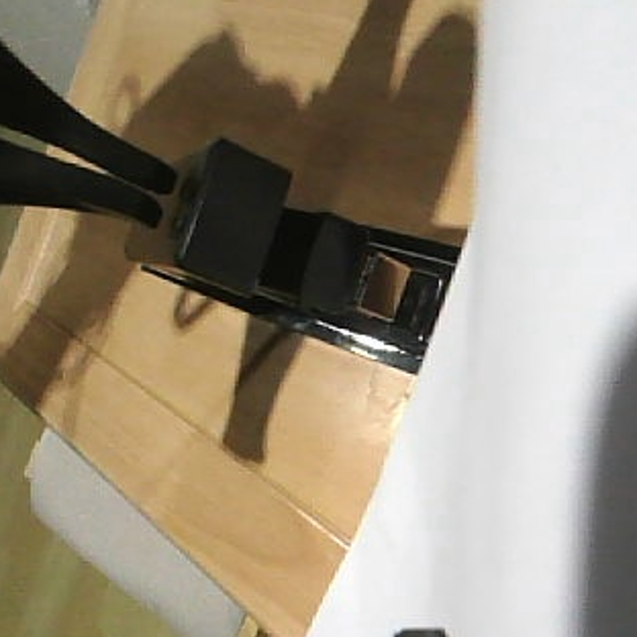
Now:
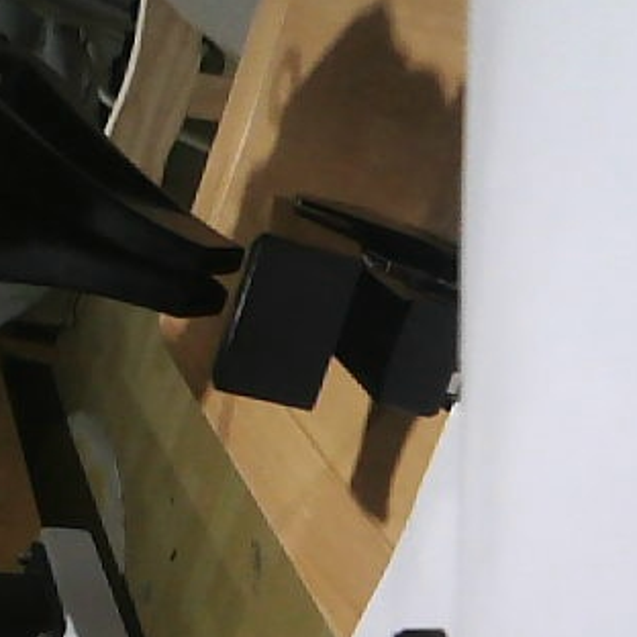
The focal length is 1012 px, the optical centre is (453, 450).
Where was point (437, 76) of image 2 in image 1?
[290, 86]
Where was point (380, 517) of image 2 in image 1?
[258, 460]
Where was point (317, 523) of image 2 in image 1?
[190, 481]
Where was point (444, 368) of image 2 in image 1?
[354, 270]
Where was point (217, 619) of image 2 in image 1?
out of view
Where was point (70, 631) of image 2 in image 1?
out of view
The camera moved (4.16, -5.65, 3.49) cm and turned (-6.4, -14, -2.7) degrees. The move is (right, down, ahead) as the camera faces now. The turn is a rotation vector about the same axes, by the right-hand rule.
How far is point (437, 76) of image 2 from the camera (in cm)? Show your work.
Same point in image 1: (290, 86)
Lens distortion: small
With the camera's turn undone = (290, 86) rotated by (6.4, 14, 2.7) degrees = (558, -46)
Disparity in y = -46 − 76 = -122 px
Pixels from centre = -46 − 450 = -496 px
Depth = (focal length × move down − pixels from centre × move ahead) / disparity = (1012 × (-5.65) − (-496) × 3.49) / (-122) = (-5717.8 − (-1731.04)) / (-122) = -3986.76 / (-122) = 32.7 cm
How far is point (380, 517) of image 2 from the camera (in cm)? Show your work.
Same point in image 1: (258, 460)
Lens distortion: small
With the camera's turn undone = (258, 460) rotated by (6.4, 14, 2.7) degrees = (510, 344)
Disparity in y = 344 − 517 = -173 px
Pixels from centre = 344 − 450 = -106 px
Depth = (focal length × move down − pixels from centre × move ahead) / disparity = (1012 × (-5.65) − (-106) × 3.49) / (-173) = (-5717.8 − (-369.94)) / (-173) = -5347.86 / (-173) = 30.9 cm
